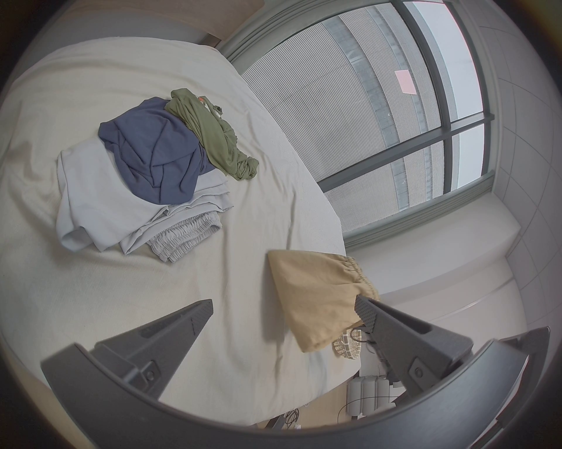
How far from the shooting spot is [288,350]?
320 millimetres

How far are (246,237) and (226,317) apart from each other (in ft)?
0.60

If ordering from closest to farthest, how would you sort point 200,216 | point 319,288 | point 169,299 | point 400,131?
point 169,299 < point 200,216 < point 319,288 < point 400,131

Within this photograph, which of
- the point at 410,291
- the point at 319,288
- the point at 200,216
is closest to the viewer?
the point at 200,216

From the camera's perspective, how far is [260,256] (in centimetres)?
37.9

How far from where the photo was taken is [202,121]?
0.27 m

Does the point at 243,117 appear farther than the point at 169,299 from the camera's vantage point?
Yes

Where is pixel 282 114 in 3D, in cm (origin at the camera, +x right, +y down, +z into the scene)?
(2.1, -103.1, 122.3)

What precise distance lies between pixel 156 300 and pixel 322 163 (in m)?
1.71

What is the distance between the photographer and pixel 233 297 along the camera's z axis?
26.9cm

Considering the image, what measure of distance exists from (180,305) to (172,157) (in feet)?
0.82

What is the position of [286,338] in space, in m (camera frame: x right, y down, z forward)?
(0.016, 0.293, 0.334)

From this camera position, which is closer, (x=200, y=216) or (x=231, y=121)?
(x=200, y=216)

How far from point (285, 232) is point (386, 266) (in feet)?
6.29

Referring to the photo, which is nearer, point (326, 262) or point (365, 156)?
point (326, 262)

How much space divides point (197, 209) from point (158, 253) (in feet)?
0.31

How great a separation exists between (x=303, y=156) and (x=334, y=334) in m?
1.58

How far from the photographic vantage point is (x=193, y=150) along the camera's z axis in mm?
261

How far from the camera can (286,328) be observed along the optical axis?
351 millimetres

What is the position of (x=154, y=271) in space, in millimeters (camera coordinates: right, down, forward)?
(-178, 66, 171)

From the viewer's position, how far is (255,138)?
57.9 cm

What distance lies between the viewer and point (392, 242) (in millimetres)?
1832

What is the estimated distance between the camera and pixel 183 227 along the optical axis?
21.1 cm
